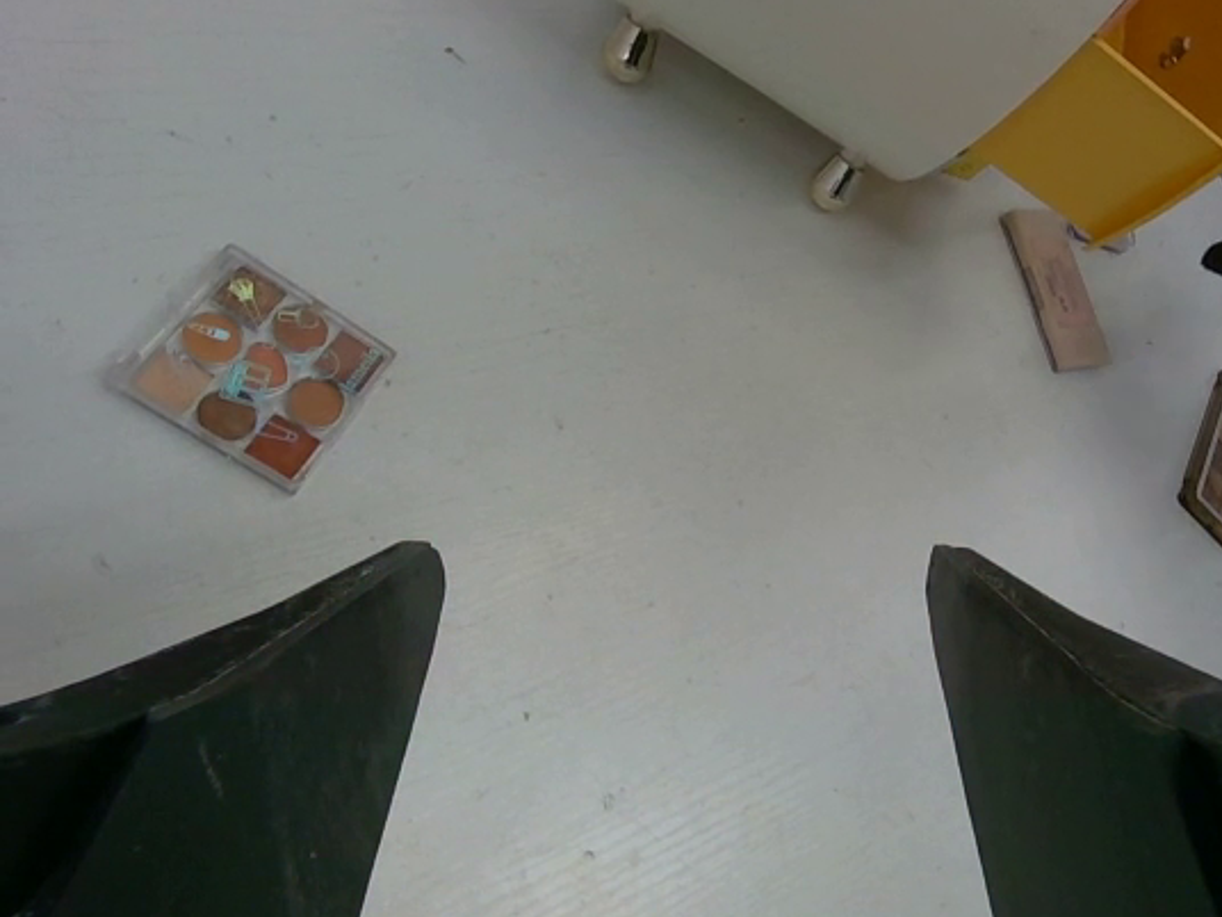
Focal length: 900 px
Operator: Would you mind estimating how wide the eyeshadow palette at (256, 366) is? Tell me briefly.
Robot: The eyeshadow palette at (256, 366) has a width of 70 millimetres.
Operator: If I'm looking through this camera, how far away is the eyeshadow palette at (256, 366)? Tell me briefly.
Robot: The camera is separated from the eyeshadow palette at (256, 366) by 321 millimetres.
